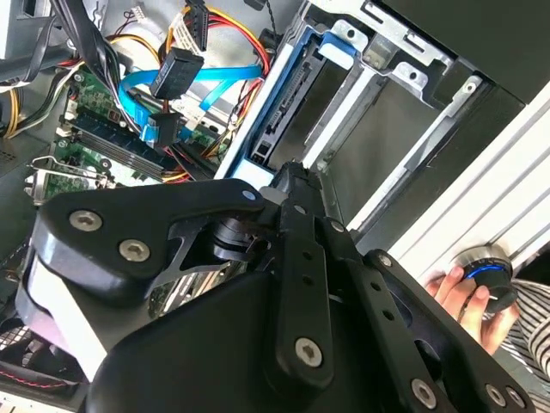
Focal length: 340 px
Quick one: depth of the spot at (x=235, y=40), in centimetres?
30 centimetres
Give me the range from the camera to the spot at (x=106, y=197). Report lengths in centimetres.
8 centimetres
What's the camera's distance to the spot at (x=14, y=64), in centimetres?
22 centimetres
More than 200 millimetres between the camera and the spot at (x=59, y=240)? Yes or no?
No
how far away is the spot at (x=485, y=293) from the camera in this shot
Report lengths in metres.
0.38 metres
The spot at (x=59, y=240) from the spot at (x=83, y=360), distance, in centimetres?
2 centimetres
